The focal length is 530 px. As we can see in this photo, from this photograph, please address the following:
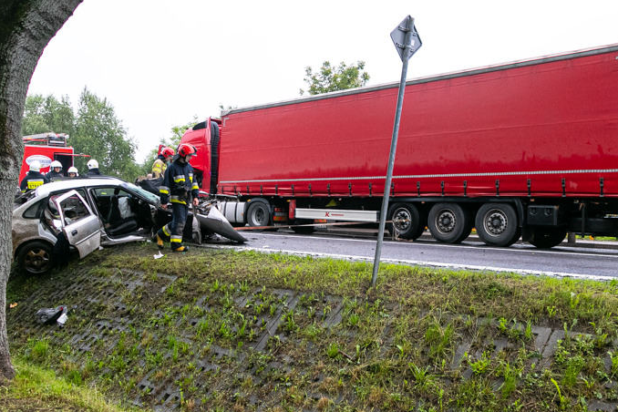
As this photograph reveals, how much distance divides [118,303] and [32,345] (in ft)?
3.57

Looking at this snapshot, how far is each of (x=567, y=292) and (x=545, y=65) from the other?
23.9 ft

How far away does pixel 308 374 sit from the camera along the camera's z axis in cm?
432

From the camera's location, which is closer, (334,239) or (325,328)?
(325,328)

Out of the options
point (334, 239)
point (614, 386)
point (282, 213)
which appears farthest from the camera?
point (282, 213)

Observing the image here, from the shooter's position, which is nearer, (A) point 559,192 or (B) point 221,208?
(A) point 559,192

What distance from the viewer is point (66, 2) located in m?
4.66

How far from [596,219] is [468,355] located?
7632 millimetres

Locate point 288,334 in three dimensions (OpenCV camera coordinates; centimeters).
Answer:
(-18, 118, 492)

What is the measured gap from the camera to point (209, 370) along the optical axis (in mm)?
4936

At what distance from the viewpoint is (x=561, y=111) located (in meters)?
9.93

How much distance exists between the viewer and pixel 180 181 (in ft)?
27.6

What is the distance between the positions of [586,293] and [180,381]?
3.67m

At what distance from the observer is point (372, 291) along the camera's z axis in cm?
505

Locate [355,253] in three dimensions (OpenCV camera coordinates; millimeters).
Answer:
(793, 817, 9026)

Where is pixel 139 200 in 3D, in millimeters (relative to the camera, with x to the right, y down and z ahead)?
(-3041, -110, 9686)

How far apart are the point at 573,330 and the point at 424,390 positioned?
1192 millimetres

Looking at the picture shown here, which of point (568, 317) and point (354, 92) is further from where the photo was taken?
point (354, 92)

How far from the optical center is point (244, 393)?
447 centimetres

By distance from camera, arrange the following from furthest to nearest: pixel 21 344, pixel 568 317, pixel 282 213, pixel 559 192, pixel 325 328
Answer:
pixel 282 213, pixel 559 192, pixel 21 344, pixel 325 328, pixel 568 317

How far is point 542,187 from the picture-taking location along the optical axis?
10203 mm

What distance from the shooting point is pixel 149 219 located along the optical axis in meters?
9.86

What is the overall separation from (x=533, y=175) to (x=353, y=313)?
7035 millimetres
